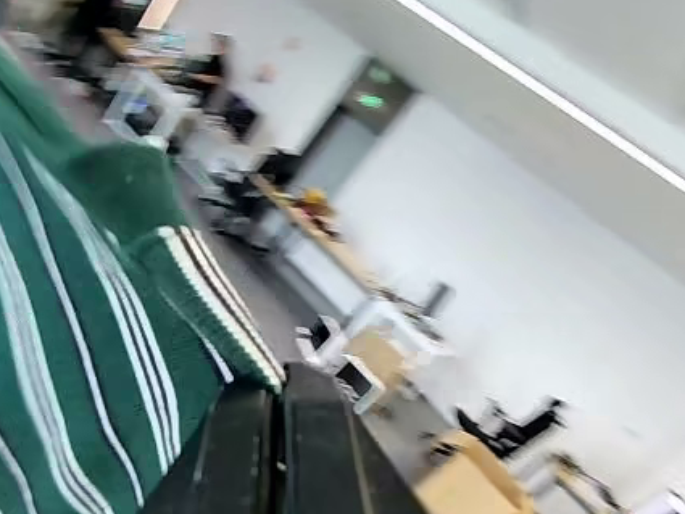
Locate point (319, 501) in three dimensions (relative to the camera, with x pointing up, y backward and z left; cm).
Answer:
(-3.0, -5.7, 0.3)

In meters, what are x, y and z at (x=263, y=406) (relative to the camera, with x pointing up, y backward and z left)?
(-0.023, -0.072, 0.012)

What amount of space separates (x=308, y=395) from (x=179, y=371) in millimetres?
38

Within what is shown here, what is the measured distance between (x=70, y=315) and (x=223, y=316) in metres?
0.062

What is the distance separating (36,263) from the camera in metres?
0.122

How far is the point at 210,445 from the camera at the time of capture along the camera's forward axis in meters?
0.064

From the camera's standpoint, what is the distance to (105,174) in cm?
8.1

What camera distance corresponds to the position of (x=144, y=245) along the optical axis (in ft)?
0.253

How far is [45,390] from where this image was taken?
120 millimetres

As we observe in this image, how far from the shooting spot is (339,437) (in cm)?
6.7

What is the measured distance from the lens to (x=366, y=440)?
6.9 centimetres

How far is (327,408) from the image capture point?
0.073 meters

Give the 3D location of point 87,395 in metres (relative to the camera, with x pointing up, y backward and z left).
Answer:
(-0.035, -0.117, 0.065)

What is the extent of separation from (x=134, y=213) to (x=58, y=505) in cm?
9.7

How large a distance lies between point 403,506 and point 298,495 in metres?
0.013

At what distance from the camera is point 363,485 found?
0.060 meters
